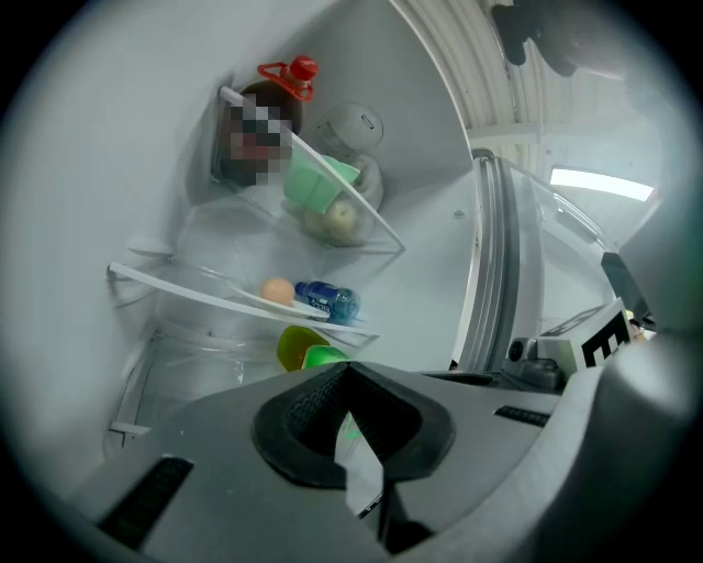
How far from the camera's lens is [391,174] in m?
0.397

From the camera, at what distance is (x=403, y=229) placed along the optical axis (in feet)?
1.237

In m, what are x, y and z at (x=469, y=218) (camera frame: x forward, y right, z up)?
(0.281, 0.244, 0.129)

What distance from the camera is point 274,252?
0.427 meters

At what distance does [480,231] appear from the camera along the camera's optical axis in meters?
0.265

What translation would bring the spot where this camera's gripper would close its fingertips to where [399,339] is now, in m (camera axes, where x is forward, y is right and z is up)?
(0.204, 0.092, -0.061)

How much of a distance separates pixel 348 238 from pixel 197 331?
17.39 inches

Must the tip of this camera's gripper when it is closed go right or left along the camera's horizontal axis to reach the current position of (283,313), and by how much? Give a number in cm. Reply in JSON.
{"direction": "left", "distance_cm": 8.2}

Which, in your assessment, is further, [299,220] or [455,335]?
[299,220]

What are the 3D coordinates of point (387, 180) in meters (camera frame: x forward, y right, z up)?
(0.418, 0.107, 0.284)

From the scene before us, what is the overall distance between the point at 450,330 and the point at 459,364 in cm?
6.0

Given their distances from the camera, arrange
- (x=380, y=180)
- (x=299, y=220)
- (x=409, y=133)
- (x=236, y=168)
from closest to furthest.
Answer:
(x=236, y=168) < (x=409, y=133) < (x=380, y=180) < (x=299, y=220)

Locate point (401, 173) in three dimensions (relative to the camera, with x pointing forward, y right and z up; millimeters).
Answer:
(383, 139, 288)

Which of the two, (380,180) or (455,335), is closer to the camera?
(455,335)

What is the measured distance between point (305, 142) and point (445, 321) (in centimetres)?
51.6

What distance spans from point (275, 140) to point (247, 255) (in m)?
0.291

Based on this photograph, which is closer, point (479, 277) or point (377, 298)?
point (479, 277)

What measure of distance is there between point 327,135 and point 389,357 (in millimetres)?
519

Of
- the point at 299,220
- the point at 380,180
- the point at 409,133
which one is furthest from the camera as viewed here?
the point at 299,220

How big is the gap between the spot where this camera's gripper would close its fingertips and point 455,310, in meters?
0.237

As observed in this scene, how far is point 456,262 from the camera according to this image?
283 millimetres

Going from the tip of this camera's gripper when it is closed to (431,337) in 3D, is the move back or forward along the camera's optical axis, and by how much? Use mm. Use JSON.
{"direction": "forward", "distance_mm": 167}

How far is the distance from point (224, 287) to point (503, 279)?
22.73 inches

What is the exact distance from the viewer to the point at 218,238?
1.060 feet

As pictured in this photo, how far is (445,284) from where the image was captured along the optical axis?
0.287 meters

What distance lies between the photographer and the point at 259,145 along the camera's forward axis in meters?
0.176

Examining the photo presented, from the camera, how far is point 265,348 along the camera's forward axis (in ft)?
1.368
